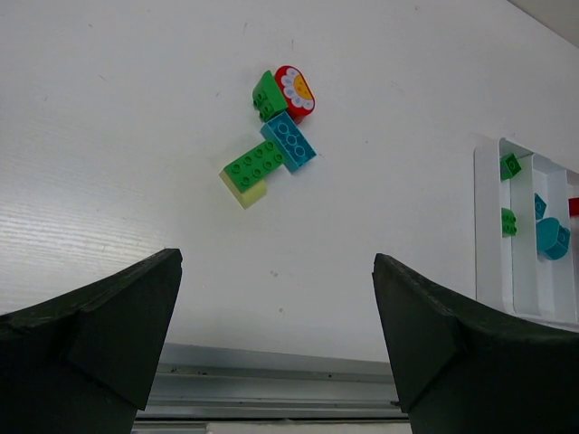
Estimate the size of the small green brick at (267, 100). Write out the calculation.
Physical size ≈ 4.4 cm
Edge pixels: (258, 81), (275, 115)
Size in pixels = √((275 − 258)² + (115 − 81)²) = 38 px
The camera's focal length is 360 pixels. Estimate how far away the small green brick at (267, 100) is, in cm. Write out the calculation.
Depth = focal length × physical size / size in pixels = 360 × 4.4 / 38 = 41.7 cm
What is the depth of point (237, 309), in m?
0.37
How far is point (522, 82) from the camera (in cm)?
66.6
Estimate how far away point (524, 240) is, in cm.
54.6
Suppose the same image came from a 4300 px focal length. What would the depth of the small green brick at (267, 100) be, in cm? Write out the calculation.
Depth = focal length × physical size / size in pixels = 4300 × 4.4 / 38 = 497.9 cm
